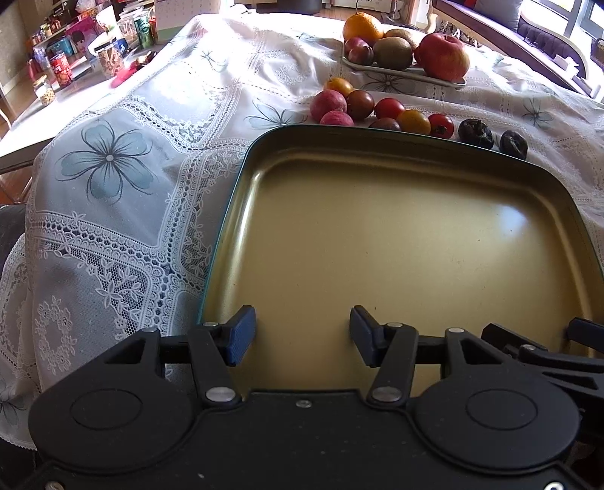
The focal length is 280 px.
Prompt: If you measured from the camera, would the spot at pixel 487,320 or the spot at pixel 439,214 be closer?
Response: The spot at pixel 487,320.

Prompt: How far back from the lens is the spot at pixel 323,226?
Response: Approximately 202 millimeters.

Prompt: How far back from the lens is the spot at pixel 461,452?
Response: Approximately 37 millimeters.

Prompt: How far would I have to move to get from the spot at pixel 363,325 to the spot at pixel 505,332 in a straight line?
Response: Approximately 85 millimeters.

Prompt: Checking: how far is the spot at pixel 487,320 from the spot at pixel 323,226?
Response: Approximately 140 millimeters.

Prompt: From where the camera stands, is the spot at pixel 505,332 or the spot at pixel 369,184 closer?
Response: The spot at pixel 505,332.

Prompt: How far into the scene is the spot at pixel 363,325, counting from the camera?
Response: Approximately 118 millimeters.

